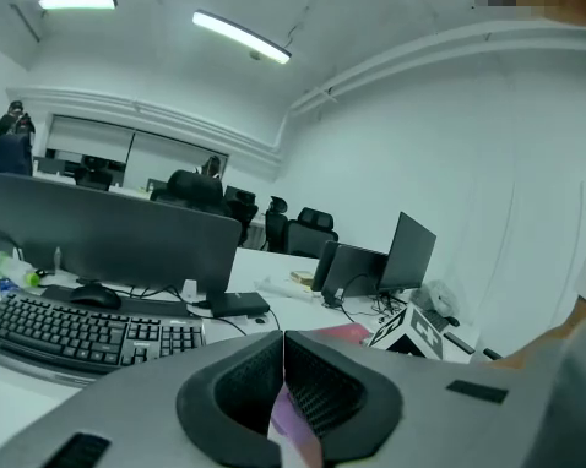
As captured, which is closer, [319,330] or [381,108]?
[319,330]

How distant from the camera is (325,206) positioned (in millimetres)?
2402

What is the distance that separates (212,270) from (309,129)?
3.25m

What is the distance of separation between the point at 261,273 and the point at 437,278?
1290 millimetres

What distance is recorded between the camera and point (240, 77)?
2590mm

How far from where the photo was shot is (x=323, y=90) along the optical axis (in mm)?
2163

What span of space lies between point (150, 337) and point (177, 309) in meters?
0.13

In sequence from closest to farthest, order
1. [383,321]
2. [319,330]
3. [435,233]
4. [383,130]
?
[319,330], [383,321], [435,233], [383,130]

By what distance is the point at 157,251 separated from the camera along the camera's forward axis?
0.41 metres

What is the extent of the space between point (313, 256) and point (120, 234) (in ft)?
5.23

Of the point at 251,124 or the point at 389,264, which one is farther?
the point at 251,124

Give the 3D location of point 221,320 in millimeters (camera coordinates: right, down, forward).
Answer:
(-188, 229, 440)

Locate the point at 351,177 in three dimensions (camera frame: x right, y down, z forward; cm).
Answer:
(69.1, -67.7, 211.9)

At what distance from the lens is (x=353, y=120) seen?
2.21m

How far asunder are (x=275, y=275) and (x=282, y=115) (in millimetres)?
3274

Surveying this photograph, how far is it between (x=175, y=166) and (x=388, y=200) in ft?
10.98

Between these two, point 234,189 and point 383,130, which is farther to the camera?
point 234,189

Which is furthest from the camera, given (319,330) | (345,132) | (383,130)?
(345,132)

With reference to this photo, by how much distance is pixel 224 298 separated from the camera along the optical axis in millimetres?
511

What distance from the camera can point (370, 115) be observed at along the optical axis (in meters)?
1.98

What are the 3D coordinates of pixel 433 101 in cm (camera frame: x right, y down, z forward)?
(135.4, -127.9, 133.7)

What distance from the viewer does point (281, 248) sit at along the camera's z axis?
1.92 m

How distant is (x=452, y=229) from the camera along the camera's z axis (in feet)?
3.81
